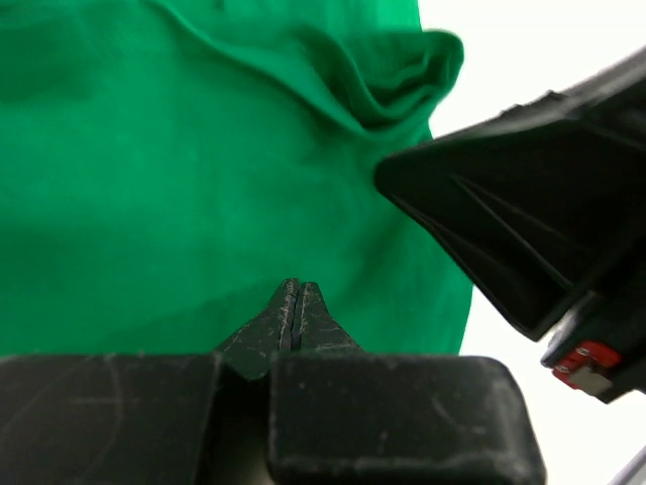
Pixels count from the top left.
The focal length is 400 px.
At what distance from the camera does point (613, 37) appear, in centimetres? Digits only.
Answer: 33.6
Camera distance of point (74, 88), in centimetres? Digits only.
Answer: 13.5
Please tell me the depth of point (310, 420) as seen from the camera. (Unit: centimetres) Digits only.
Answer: 3.2
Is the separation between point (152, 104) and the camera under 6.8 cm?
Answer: No.
